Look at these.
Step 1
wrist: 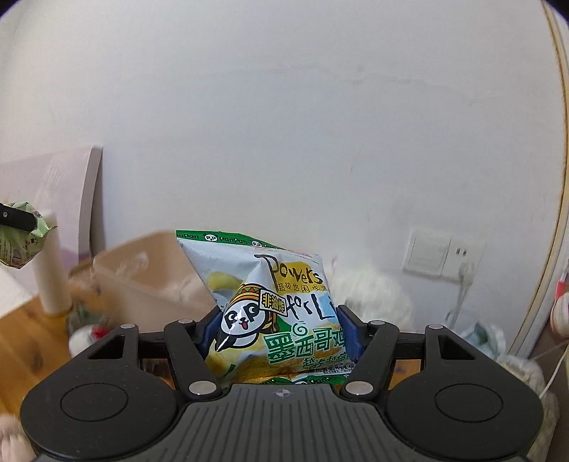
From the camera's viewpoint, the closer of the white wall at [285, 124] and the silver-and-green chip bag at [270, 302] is the silver-and-green chip bag.
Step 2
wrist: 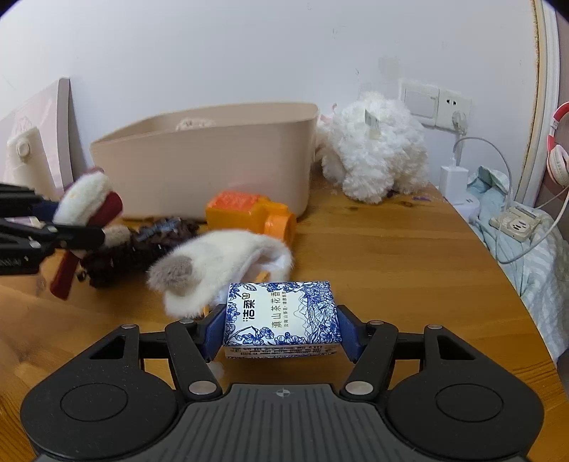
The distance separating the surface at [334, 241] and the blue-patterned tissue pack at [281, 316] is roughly 16.1 centimeters.
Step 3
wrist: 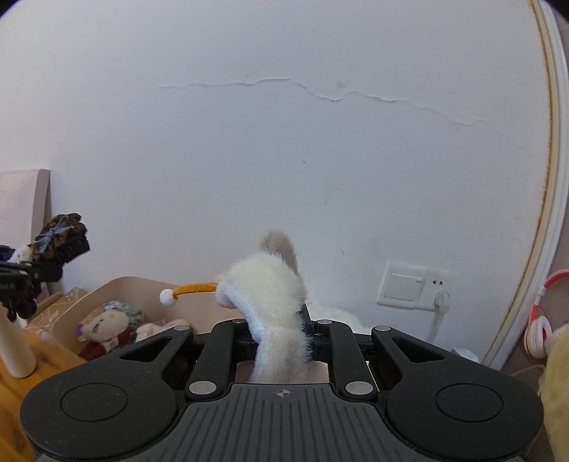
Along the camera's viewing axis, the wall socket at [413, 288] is 47.5 centimeters out.
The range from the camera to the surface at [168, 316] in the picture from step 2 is 19.5 centimeters.
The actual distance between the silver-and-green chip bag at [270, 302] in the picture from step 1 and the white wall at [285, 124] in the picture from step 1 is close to 46.7 centimeters.
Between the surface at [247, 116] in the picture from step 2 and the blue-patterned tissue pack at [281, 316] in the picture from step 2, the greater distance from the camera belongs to the surface at [247, 116] in the picture from step 2.
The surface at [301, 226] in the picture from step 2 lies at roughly 30.0 centimeters from the camera.
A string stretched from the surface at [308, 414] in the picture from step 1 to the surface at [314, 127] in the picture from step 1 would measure 51.4 centimeters.
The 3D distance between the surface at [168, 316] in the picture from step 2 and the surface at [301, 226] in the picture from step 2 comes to 17.5 centimeters.
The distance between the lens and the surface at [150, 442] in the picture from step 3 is 3.5 centimeters.
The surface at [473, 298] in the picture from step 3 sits 48.3 centimeters from the camera.
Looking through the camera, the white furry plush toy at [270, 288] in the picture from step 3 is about 10.5 centimeters away.
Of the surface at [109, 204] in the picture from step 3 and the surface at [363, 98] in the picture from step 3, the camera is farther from the surface at [109, 204] in the picture from step 3.
